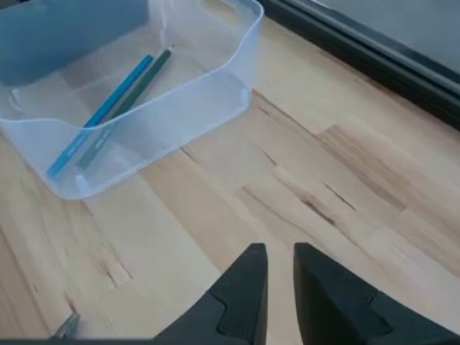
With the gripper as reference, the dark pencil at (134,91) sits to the left.
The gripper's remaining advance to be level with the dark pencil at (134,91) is 10.0 in.
